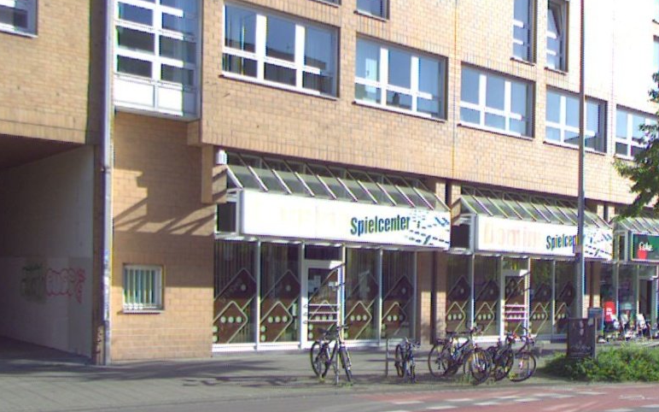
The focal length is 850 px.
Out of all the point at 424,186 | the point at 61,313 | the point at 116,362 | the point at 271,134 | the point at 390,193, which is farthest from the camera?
the point at 424,186

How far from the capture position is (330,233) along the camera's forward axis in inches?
812

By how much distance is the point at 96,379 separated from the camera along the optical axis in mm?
14737

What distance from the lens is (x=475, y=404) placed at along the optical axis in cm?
1255

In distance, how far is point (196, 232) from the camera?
1973cm

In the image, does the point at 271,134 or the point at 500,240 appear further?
the point at 500,240

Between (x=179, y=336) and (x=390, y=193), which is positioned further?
(x=390, y=193)

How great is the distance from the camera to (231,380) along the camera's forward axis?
15262mm

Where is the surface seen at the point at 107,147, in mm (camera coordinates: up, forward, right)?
(1116, 17781, -4513)

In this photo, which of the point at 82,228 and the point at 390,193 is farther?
the point at 390,193

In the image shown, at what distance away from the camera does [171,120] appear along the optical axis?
64.2ft

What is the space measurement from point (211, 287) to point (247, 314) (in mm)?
1292

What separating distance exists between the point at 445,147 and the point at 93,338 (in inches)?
437

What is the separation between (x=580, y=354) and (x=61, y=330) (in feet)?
37.8

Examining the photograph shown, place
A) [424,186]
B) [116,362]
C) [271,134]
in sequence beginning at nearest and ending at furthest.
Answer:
[116,362]
[271,134]
[424,186]

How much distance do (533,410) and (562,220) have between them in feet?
49.9

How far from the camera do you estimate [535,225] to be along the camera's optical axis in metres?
25.4

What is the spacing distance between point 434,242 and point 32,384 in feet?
38.7

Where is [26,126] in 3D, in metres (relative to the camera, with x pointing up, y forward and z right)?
(1.44, 16.94, -5.83)

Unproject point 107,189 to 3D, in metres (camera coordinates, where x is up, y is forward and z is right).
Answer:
(0.30, 17.64, -4.51)

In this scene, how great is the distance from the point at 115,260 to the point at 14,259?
4.50 m

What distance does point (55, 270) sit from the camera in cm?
1928

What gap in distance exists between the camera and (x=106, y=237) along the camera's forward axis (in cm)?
1768
